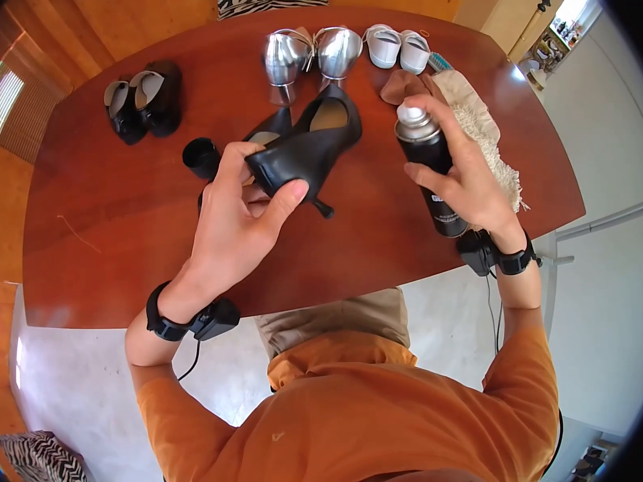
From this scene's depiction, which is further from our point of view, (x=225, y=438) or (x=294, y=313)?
(x=294, y=313)

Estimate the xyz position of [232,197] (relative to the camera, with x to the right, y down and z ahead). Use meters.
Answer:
(-0.062, -0.031, 0.164)

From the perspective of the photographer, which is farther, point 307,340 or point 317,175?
point 307,340

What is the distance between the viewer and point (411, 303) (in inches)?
42.28

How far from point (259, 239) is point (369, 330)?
1.417 ft

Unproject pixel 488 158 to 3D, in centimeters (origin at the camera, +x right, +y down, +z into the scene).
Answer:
(33.2, -15.8, 38.5)

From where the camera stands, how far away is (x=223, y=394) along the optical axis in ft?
3.137

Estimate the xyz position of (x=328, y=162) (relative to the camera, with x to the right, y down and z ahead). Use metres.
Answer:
(0.007, -0.073, 0.223)

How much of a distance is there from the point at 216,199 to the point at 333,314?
1.420ft

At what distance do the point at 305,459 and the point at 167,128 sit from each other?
1.711 feet

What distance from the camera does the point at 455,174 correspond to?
0.197m

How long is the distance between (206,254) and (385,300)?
0.469 meters

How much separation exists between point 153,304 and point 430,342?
4.009ft

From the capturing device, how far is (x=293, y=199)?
187mm

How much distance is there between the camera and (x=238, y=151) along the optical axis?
168mm

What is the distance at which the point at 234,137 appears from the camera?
1.250 feet

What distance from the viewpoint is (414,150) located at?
0.694 feet

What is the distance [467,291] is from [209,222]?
129.3 centimetres

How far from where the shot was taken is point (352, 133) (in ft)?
0.842

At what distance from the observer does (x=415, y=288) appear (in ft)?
3.524
